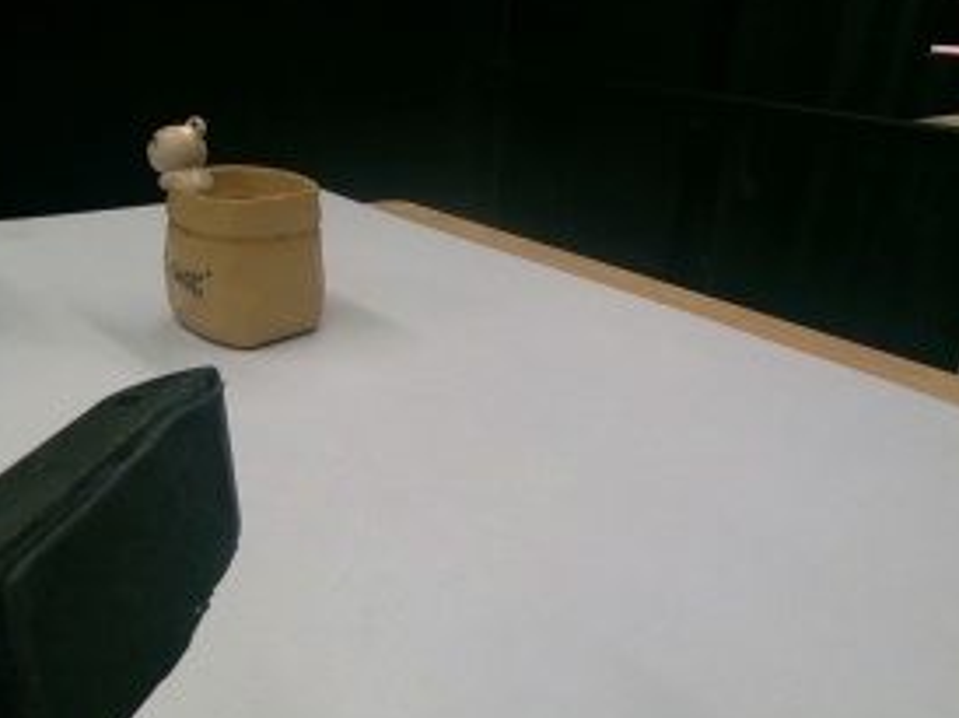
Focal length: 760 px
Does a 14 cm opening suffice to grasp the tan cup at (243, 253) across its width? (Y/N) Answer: Y
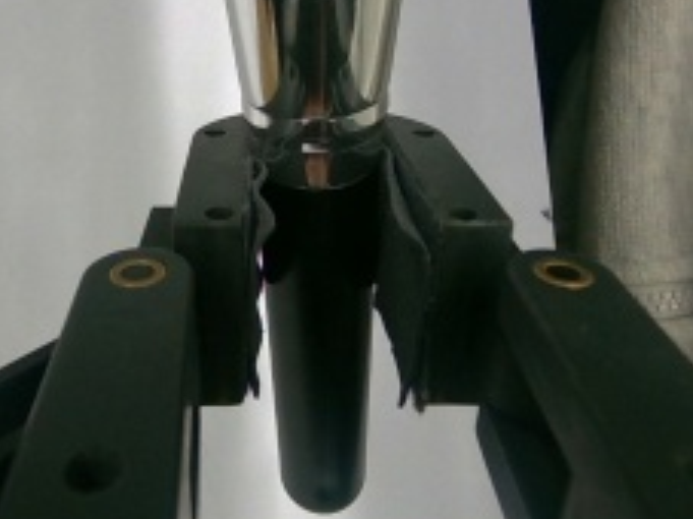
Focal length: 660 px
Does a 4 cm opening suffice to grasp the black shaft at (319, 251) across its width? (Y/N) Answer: Y
